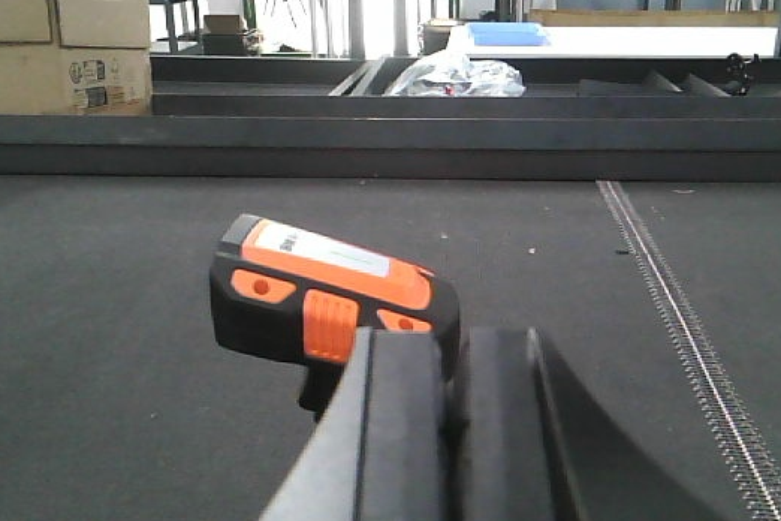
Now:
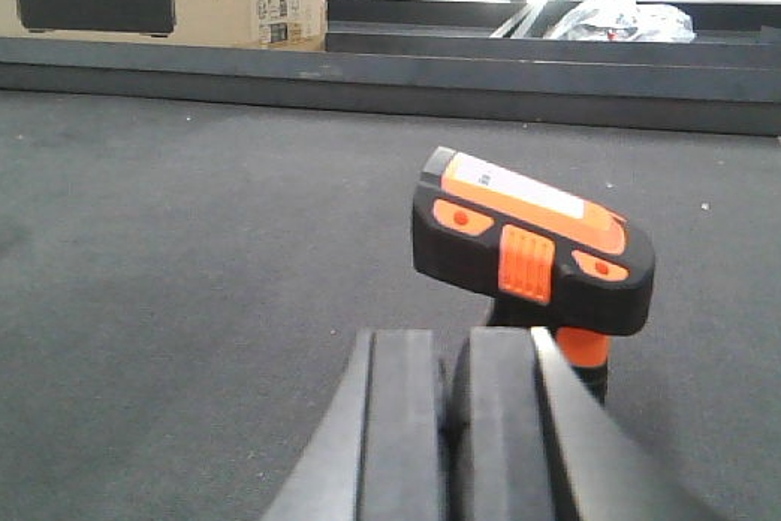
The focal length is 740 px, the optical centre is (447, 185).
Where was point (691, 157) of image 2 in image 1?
[520, 205]
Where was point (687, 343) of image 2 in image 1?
hidden
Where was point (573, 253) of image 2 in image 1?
[378, 312]
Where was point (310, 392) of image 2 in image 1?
[126, 484]
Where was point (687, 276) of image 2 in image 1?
[516, 319]
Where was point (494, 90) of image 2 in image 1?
[329, 148]
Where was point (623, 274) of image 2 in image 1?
[426, 328]
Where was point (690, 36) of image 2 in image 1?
[520, 89]
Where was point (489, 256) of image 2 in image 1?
[293, 323]
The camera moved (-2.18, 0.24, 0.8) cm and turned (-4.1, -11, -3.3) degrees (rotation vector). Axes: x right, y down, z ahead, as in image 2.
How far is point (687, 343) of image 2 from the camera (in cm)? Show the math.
Same point in image 1: hidden, so can't triangulate
Depth ≈ 51.4 cm
